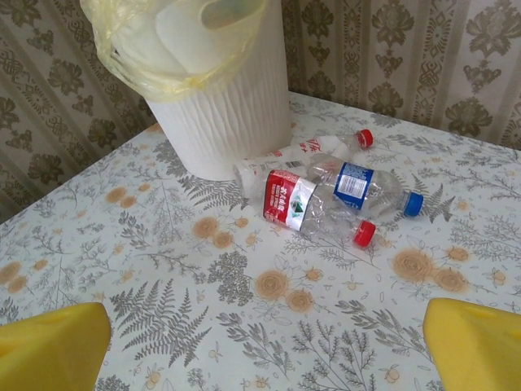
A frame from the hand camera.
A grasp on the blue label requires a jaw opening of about 40 millimetres.
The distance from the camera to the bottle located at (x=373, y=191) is 418 millimetres.
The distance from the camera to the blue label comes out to 419 millimetres.
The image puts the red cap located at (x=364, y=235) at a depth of 394 millimetres.
